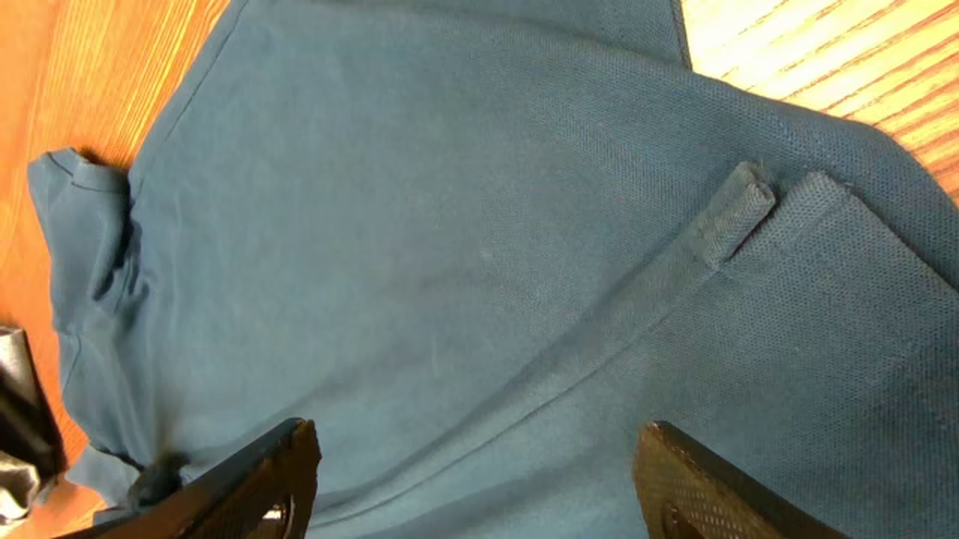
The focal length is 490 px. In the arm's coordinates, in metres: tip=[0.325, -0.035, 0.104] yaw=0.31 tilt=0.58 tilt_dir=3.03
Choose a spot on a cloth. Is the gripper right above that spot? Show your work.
Cloth: pixel (468, 240)
Going straight down, the gripper lands at: (625, 308)
Offset right in the image ≈ -0.073 m
Offset up in the image ≈ 0.020 m
Image right, in the arm's axes = (cos(yaw), sin(yaw)) = (cos(0.31), sin(0.31)) = (0.952, 0.305)
Image up, in the arm's axes = (-sin(yaw), cos(yaw)) = (-0.305, 0.952)
Move = offset right * image right + offset up * image up = -0.073 * (0.952, 0.305) + 0.020 * (-0.305, 0.952) = (-0.076, -0.003) m
New position = tip + move = (0.325, -0.035) + (-0.076, -0.003) = (0.249, -0.038) m
Length of the move = sqrt((-0.076)^2 + (-0.003)^2) = 0.076 m
Lined up (within 0.02 m)? 0.076 >= 0.02, so no
